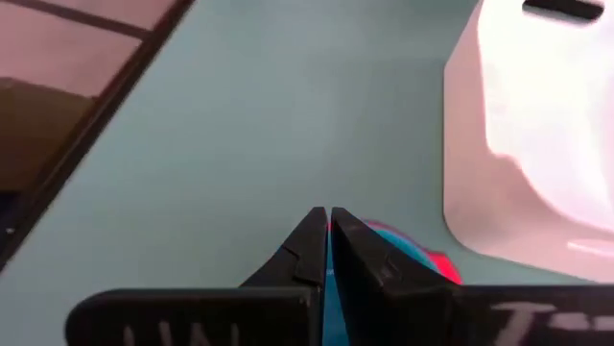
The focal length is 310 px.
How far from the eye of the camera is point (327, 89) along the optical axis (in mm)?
251

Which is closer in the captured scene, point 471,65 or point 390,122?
point 471,65

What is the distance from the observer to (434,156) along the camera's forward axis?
0.231 meters

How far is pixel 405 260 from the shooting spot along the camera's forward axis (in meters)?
0.069

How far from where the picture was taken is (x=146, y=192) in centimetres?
19.5

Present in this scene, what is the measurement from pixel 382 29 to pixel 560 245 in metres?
0.230

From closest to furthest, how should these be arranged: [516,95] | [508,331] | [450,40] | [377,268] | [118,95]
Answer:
[508,331]
[377,268]
[118,95]
[516,95]
[450,40]

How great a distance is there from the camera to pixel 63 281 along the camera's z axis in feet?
0.547

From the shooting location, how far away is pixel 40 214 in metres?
0.182

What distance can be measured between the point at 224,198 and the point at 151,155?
0.194ft

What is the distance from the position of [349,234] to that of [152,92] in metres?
0.210

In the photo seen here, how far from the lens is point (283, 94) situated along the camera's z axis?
24.4 centimetres

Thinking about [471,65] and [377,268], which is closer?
[377,268]

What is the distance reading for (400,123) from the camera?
0.242 m

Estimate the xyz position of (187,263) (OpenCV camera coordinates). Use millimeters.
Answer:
(-68, 52, 178)

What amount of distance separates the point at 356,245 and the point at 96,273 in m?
0.163

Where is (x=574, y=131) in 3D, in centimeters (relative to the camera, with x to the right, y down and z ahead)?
(21.7, -3.3, 25.0)

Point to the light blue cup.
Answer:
(410,248)
